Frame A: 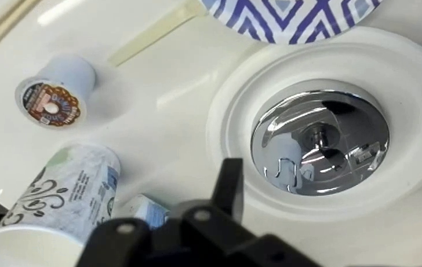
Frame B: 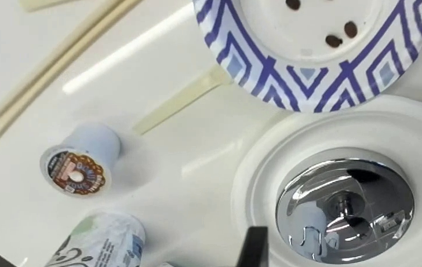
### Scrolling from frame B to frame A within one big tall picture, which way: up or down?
Down

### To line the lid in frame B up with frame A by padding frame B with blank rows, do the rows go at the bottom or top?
Bottom

